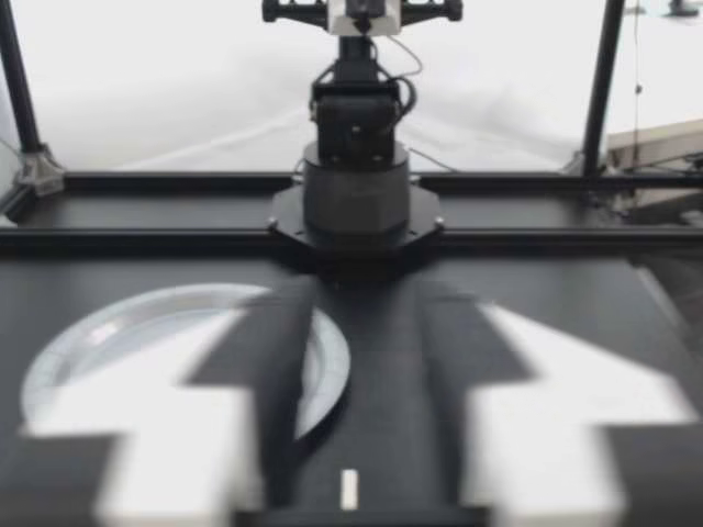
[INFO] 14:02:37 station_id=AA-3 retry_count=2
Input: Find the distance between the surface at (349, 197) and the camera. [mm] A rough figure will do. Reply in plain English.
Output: Its depth is about 674 millimetres.
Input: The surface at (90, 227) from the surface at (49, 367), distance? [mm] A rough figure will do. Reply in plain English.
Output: It's about 246 millimetres.
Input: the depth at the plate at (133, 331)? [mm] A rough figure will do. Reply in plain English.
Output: Depth: 597 millimetres.
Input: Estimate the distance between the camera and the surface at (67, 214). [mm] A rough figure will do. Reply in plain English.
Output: The depth is 794 millimetres.
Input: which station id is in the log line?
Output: AA-3
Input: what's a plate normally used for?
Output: It's normally used for serving or holding food.
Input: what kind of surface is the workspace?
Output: a flat black tabletop
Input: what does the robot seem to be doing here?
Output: The gripper seems to be hovering over a tabletop, maybe about to handle the round dish.
